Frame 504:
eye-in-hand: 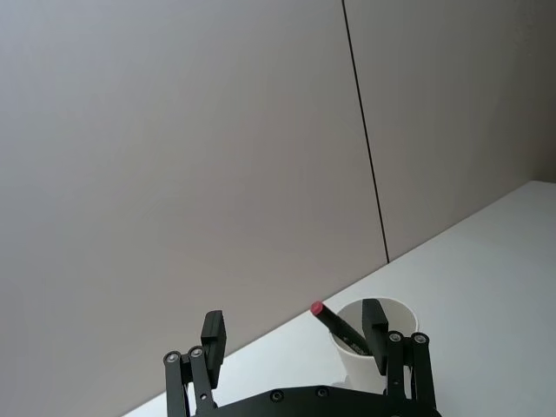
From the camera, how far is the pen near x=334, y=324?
I'd say 33.0 cm.
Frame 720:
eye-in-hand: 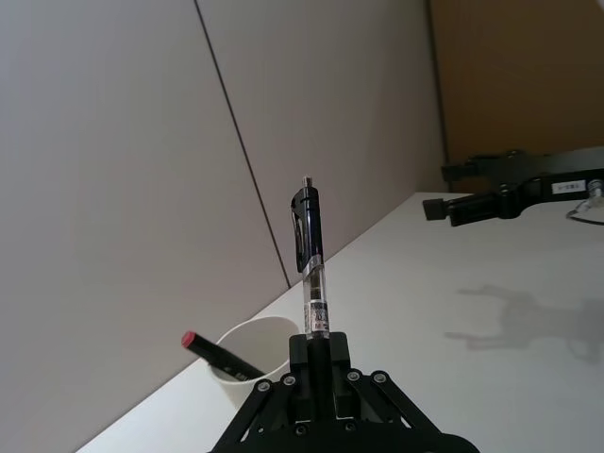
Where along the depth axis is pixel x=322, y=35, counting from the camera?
Maybe 66.3 cm.
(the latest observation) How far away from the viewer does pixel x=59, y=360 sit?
About 44.1 cm.
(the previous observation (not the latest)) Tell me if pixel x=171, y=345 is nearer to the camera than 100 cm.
Yes
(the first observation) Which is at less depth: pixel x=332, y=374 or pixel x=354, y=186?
Pixel x=332, y=374 is nearer.
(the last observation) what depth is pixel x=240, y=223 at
About 59.4 cm from the camera.
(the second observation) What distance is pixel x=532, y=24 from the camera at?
66.8 cm from the camera.
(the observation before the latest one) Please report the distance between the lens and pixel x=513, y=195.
Close to 75.8 cm.
